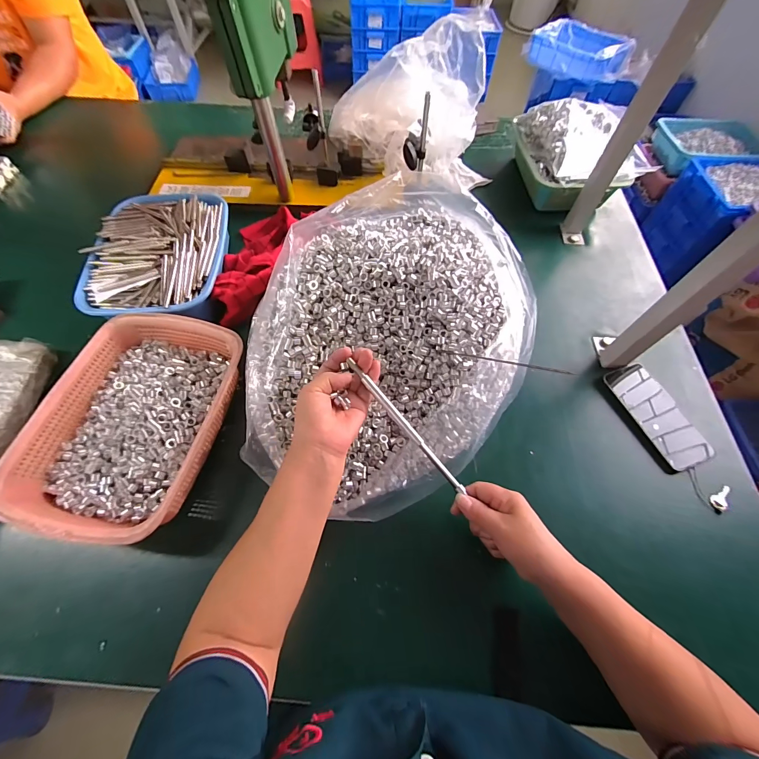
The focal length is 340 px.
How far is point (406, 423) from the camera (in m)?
0.403
